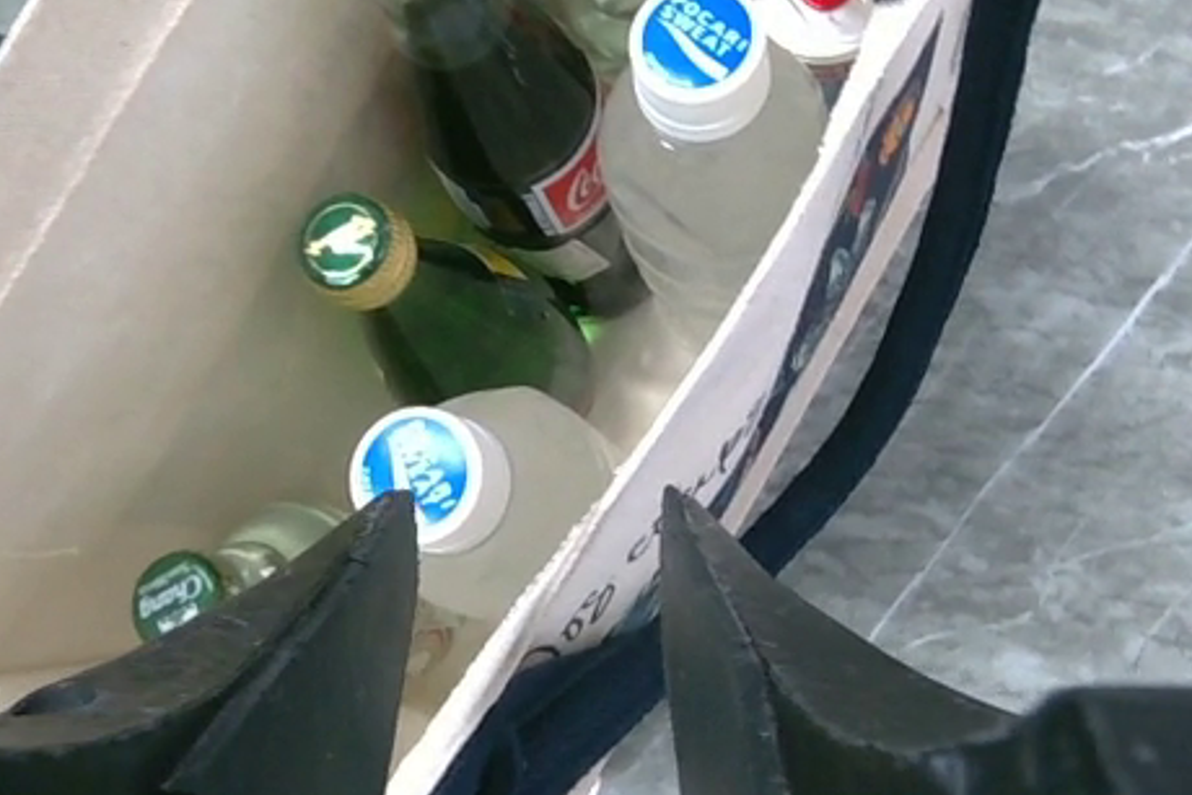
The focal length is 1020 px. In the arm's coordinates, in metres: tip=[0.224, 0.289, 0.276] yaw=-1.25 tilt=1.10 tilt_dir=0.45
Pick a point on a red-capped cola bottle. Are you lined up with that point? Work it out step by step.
Red-capped cola bottle: at (506, 89)
Spot straight below the gripper: (569, 530)
Error right in the image ≈ -0.033 m
Error up in the image ≈ 0.116 m
Image right, in the arm's axes = (cos(yaw), sin(yaw)) = (cos(-1.25), sin(-1.25)) = (0.315, -0.949)
Image up, in the arm's axes = (-sin(yaw), cos(yaw)) = (0.949, 0.315)
Move = error right × image right + error up × image up = -0.033 × (0.315, -0.949) + 0.116 × (0.949, 0.315) = (0.100, 0.068) m
Goal = tip + move = (0.224, 0.289) + (0.100, 0.068) = (0.324, 0.357) m
Length of the move = √(0.100² + 0.068²) = 0.121 m
Lined up (within 0.02 m)? 0.121 ≥ 0.02, so no
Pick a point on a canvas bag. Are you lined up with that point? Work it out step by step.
Canvas bag: at (79, 366)
Spot straight below the gripper: (569, 530)
Error right in the image ≈ -0.134 m
Error up in the image ≈ 0.044 m
Image right, in the arm's axes = (cos(yaw), sin(yaw)) = (cos(-1.25), sin(-1.25)) = (0.315, -0.949)
Image up, in the arm's axes = (-sin(yaw), cos(yaw)) = (0.949, 0.315)
Move = error right × image right + error up × image up = -0.134 × (0.315, -0.949) + 0.044 × (0.949, 0.315) = (0.000, 0.141) m
Goal = tip + move = (0.224, 0.289) + (0.000, 0.141) = (0.224, 0.430) m
Length of the move = √(0.000² + 0.141²) = 0.141 m
Lined up (within 0.02 m)? 0.141 ≥ 0.02, so no
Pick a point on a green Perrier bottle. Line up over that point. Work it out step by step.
Green Perrier bottle: at (459, 322)
Spot straight below the gripper: (569, 530)
Error right in the image ≈ -0.061 m
Error up in the image ≈ 0.070 m
Image right, in the arm's axes = (cos(yaw), sin(yaw)) = (cos(-1.25), sin(-1.25)) = (0.315, -0.949)
Image up, in the arm's axes = (-sin(yaw), cos(yaw)) = (0.949, 0.315)
Move = error right × image right + error up × image up = -0.061 × (0.315, -0.949) + 0.070 × (0.949, 0.315) = (0.047, 0.080) m
Goal = tip + move = (0.224, 0.289) + (0.047, 0.080) = (0.271, 0.369) m
Length of the move = √(0.047² + 0.080²) = 0.093 m
Lined up before moving (within 0.02 m)? 0.093 ≥ 0.02, so no
